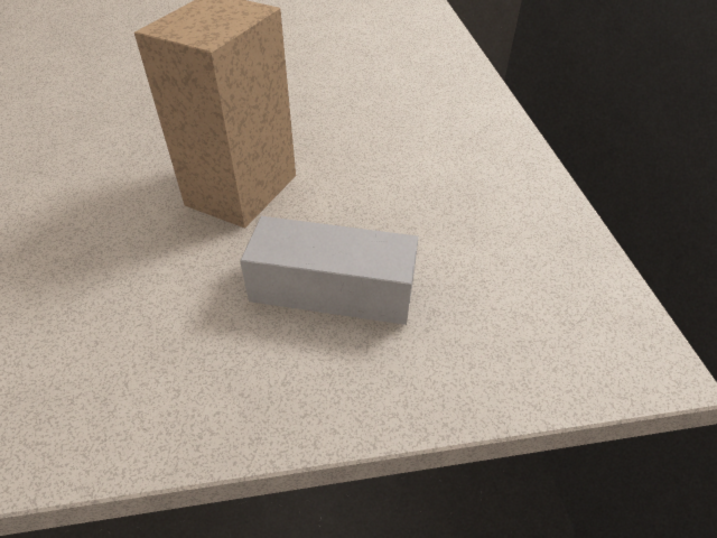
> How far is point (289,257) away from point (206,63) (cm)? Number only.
15.4
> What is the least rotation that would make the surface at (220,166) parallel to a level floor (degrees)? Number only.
90
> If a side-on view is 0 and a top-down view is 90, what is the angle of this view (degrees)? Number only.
47
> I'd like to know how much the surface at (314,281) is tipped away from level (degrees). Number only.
90
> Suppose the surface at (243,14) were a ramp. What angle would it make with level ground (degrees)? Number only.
0
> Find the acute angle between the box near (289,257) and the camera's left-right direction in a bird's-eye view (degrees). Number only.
10
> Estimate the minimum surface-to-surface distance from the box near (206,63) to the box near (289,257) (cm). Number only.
4.5
